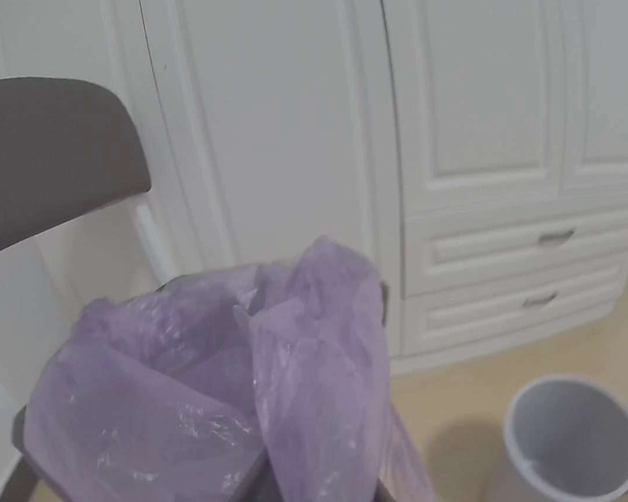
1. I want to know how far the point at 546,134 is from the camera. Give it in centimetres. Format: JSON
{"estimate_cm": 53.0}
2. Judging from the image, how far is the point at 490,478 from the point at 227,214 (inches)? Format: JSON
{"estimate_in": 27.3}
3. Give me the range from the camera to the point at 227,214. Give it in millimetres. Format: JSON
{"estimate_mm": 561}
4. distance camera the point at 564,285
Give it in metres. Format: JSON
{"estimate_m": 0.690}
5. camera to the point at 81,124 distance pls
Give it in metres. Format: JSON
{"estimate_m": 0.352}
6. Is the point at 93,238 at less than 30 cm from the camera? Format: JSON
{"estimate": false}
